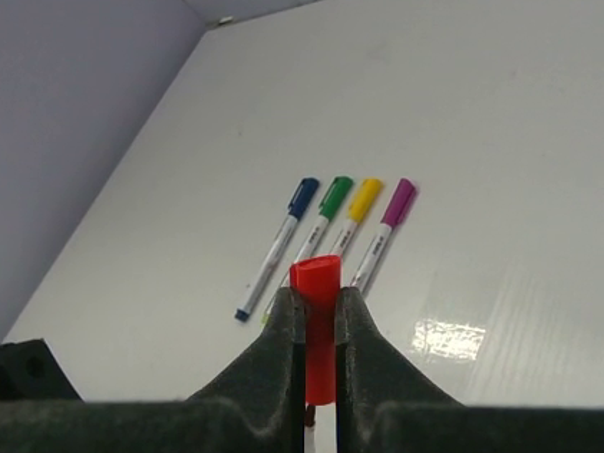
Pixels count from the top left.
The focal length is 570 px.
Say whether the spot at pixel (x=553, y=129) sits closer to the lens than the spot at pixel (x=137, y=75) does.
Answer: Yes
Depth estimate for the spot at pixel (x=53, y=159), please. Answer in cm.
Answer: 75.8
With the spot at pixel (x=3, y=354) as zero, what's the depth of the spot at pixel (x=228, y=70) in cm?
Answer: 56.1
The spot at pixel (x=573, y=6) further away than the spot at pixel (x=362, y=124)?
Answer: No
